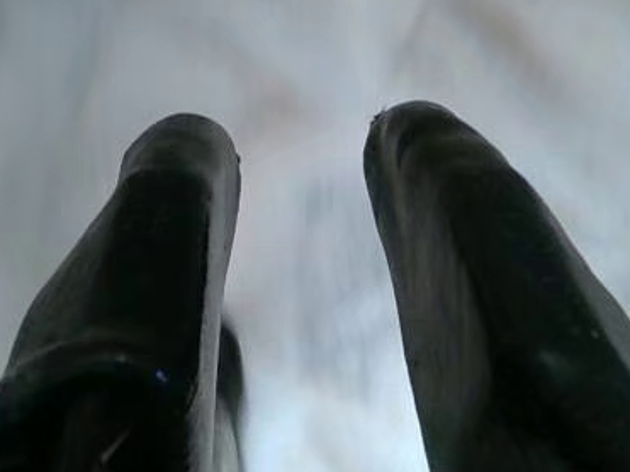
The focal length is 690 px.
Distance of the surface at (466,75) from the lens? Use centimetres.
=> About 69.6 centimetres
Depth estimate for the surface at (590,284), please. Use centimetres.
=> About 9.5 centimetres
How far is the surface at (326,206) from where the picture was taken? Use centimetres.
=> About 67.6 centimetres
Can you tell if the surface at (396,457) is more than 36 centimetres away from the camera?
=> Yep
